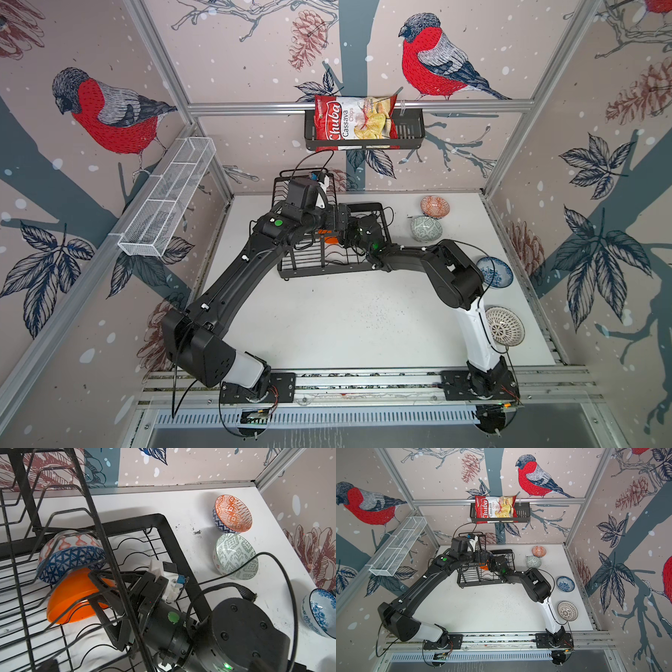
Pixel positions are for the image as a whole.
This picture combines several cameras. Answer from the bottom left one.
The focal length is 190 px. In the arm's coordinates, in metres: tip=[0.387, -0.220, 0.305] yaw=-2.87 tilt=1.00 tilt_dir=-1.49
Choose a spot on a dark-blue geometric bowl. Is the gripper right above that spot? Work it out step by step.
Dark-blue geometric bowl: at (69, 561)
Where the gripper would land: (103, 671)
Gap right in the picture ≈ -0.076 m
Gap up in the picture ≈ 0.142 m
Picture right, in the arm's axes = (cos(yaw), sin(yaw)) = (cos(-2.87), sin(-2.87)) = (-0.963, -0.268)
Picture up, in the arm's axes = (-sin(yaw), cos(yaw)) = (0.268, -0.963)
Move = gap right × picture right + gap up × picture up = -0.076 × (-0.963, -0.268) + 0.142 × (0.268, -0.963) = (0.111, -0.116) m
Goal = tip + move = (0.387, -0.220) + (0.111, -0.116) = (0.498, -0.336) m
Distance to move = √(0.111² + (-0.116)²) = 0.161 m
Lined up (within 0.02 m)? 0.161 ≥ 0.02, so no
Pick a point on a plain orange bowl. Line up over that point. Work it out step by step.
Plain orange bowl: at (69, 600)
Where the gripper would land: (103, 671)
Gap right in the picture ≈ -0.063 m
Gap up in the picture ≈ 0.081 m
Picture right, in the arm's axes = (cos(yaw), sin(yaw)) = (cos(-2.87), sin(-2.87)) = (-0.963, -0.268)
Picture up, in the arm's axes = (-sin(yaw), cos(yaw)) = (0.268, -0.963)
Move = gap right × picture right + gap up × picture up = -0.063 × (-0.963, -0.268) + 0.081 × (0.268, -0.963) = (0.082, -0.061) m
Goal = tip + move = (0.387, -0.220) + (0.082, -0.061) = (0.469, -0.281) m
Distance to move = √(0.082² + (-0.061)²) = 0.102 m
Lined up to begin with (within 0.02 m)? 0.102 ≥ 0.02, so no
